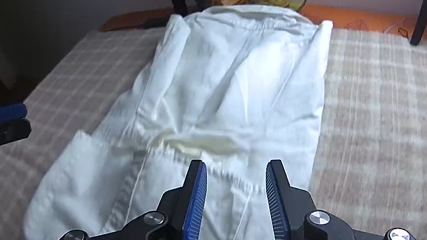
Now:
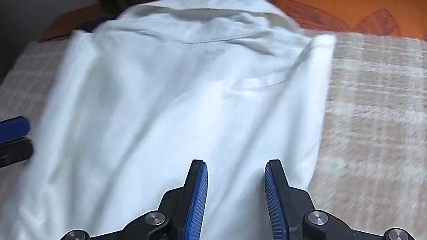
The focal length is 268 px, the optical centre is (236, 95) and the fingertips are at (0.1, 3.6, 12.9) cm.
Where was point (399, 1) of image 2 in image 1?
[369, 15]
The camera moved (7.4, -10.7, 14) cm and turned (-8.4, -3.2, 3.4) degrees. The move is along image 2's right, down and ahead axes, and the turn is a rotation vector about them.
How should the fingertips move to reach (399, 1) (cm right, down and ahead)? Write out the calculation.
Match in image 1: (369, 15)
Lens distortion: too large to triangulate
Depth by eye ≈ 19.0 cm
Right of the camera ≈ 14.1 cm
Down from the camera ≈ -8.1 cm
From the fingertips = (right, down, depth) − fingertips = (14.1, -8.1, 19.0) − (0.1, 3.6, 12.9) = (14.0, -11.7, 6.1) cm
Is that point where the fingertips would close? no
